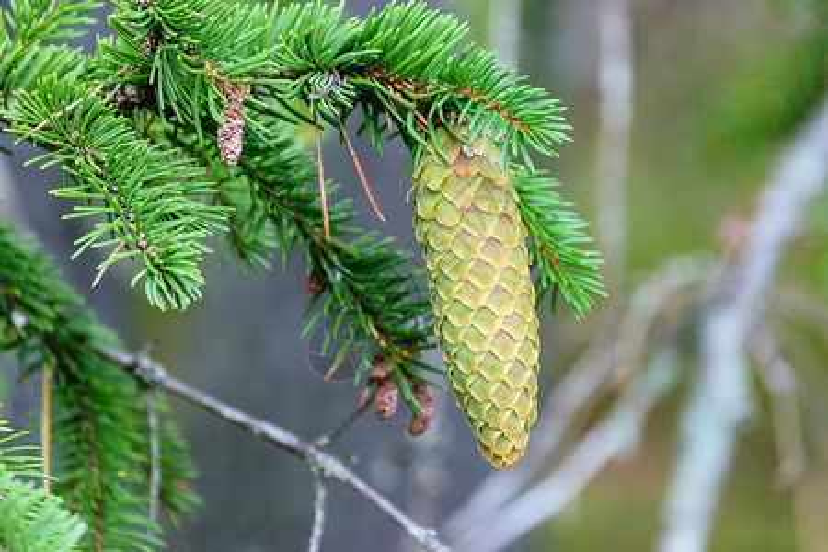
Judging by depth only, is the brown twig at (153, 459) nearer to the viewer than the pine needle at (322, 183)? No
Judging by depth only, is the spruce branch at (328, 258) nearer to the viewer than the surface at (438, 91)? No
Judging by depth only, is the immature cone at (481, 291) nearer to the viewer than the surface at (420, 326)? Yes
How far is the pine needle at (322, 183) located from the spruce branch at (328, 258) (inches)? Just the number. 1.8
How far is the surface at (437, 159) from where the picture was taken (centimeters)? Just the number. 37.7
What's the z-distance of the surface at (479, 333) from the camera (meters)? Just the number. 0.374
